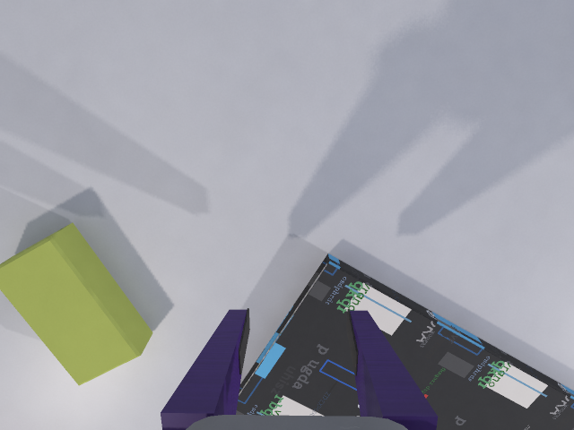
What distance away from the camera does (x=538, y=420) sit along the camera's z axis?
0.23 m

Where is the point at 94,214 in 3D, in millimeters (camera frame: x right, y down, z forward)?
(-92, 0, 208)

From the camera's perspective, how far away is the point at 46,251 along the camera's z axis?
191 mm

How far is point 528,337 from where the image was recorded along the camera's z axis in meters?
0.23

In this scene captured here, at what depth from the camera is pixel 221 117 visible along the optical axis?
0.639 feet

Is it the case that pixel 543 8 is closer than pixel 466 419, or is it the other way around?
pixel 543 8

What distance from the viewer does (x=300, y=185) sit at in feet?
0.67

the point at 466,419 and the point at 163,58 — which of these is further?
the point at 466,419

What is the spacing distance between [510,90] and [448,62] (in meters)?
0.03

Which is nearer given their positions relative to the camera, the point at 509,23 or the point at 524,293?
the point at 509,23

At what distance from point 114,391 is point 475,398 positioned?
19.4 cm

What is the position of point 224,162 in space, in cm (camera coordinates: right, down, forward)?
(-2.9, -2.4, 20.1)

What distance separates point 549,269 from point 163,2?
0.22 meters

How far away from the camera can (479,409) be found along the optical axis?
0.749 ft

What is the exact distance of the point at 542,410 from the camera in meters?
0.23

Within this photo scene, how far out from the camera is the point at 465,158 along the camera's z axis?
19.9 cm
